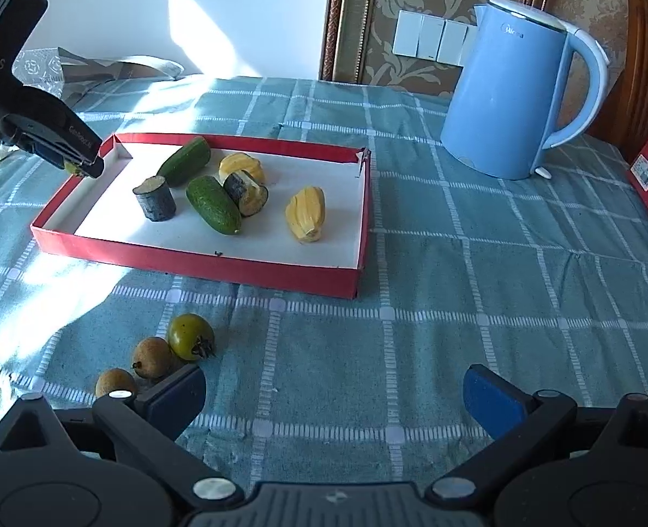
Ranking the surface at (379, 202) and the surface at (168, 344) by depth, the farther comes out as the surface at (379, 202).
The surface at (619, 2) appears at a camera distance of 0.584 meters.
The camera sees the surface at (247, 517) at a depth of 0.049 meters.
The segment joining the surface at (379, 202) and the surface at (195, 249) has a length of 0.201 meters.
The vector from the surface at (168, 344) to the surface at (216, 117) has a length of 0.384 meters.
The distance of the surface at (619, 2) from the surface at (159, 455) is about 1.056 meters.
